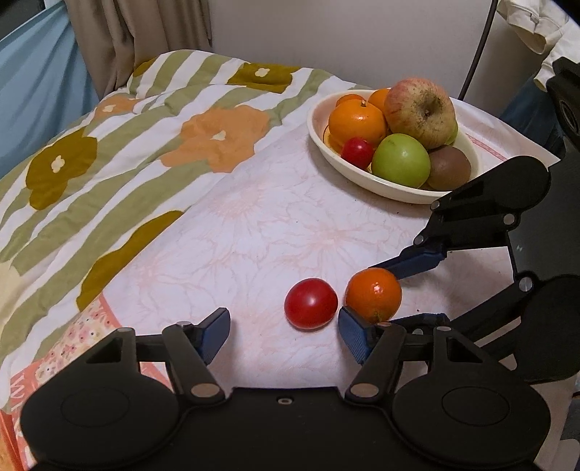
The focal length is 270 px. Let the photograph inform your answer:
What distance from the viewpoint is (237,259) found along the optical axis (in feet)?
0.66

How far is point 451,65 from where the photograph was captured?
60.7 centimetres

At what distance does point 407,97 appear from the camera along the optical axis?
0.19m

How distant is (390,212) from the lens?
0.737ft

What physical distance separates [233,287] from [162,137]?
56.1 centimetres

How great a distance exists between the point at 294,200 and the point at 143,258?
0.14m

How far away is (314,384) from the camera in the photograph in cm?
15.3

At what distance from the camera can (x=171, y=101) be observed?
0.63m

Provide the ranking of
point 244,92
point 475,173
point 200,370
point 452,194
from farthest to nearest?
point 244,92, point 475,173, point 452,194, point 200,370

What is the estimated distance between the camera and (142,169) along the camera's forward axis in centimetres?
52.6

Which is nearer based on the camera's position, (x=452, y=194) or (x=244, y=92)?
(x=452, y=194)

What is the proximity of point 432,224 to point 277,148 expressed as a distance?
195 millimetres

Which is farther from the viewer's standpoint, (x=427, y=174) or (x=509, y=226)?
(x=427, y=174)

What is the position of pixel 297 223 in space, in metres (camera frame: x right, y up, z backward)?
(0.010, 0.023, -0.218)

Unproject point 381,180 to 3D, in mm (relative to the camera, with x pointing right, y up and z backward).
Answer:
(76, 56, -199)

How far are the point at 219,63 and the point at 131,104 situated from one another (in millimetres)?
348

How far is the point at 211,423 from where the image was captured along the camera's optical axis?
50 mm

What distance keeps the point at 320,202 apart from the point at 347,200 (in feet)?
0.08

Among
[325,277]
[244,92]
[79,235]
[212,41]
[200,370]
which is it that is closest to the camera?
[200,370]

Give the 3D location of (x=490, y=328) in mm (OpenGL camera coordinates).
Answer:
(96, -36, -96)

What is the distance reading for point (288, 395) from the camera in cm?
6.2

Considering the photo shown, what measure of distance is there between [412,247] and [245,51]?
1307 mm

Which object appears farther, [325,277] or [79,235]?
[79,235]
